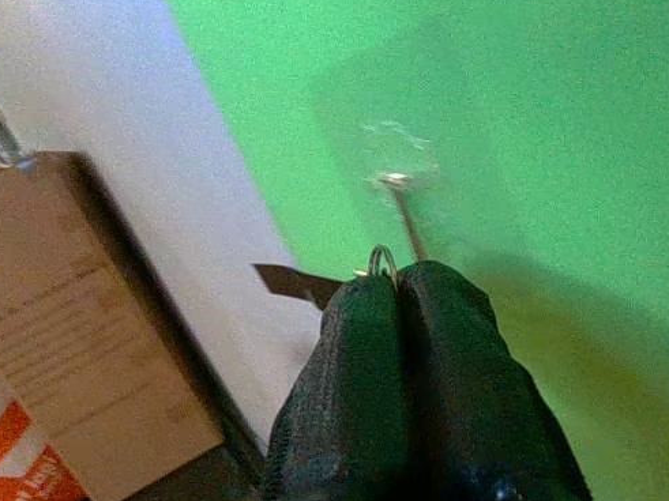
1. Please compare point column 353, row 33 and point column 26, row 490 and say which is nearer to the camera.
Options: point column 353, row 33 | point column 26, row 490
point column 353, row 33
2. Depth estimate for point column 540, row 264, please.
Options: 4.9 centimeters | 9.2 centimeters | 2.7 centimeters | 17.1 centimeters
9.2 centimeters
3. Work out how far point column 26, row 490 is from point column 149, row 315.
Options: 45.0 centimeters | 136.2 centimeters | 25.9 centimeters | 78.3 centimeters
25.9 centimeters
4. I want to know how far point column 448, row 176 is from point column 14, row 464.
Options: 74.3 centimeters | 114.3 centimeters | 48.3 centimeters
74.3 centimeters
